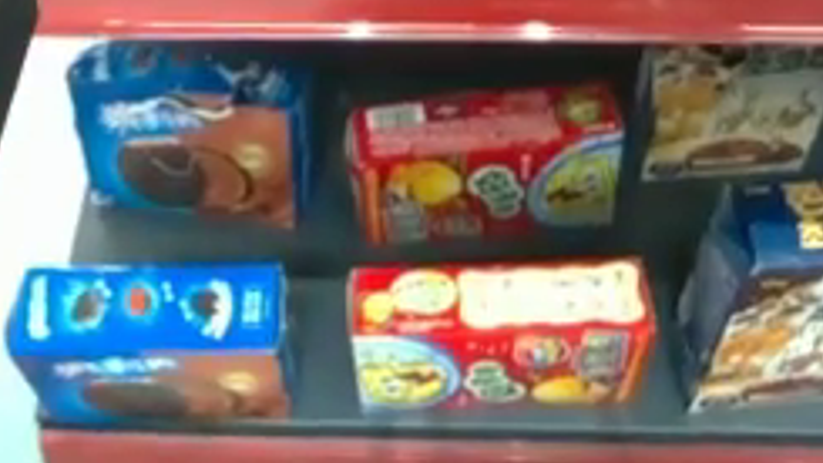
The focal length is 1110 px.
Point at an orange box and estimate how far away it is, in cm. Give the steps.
Position in the image: (475, 333)
Endpoints: (354, 339), (653, 330)
Size in the image = sqrt((653 - 354)^2 + (339 - 330)^2) = 299 px
Actual size: about 15.1 cm
Depth = focal length * actual size / size in the image = 1110 * 15.1 / 299 = 56.1 cm
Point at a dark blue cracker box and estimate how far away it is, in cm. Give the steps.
Position in the image: (146, 343)
Endpoints: (8, 343), (287, 343)
Size in the image = 287 - 8 = 279 px
Actual size: about 14.0 cm
Depth = focal length * actual size / size in the image = 1110 * 14.0 / 279 = 55.7 cm
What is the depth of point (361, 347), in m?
0.56
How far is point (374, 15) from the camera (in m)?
0.29
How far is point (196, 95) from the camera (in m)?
0.59
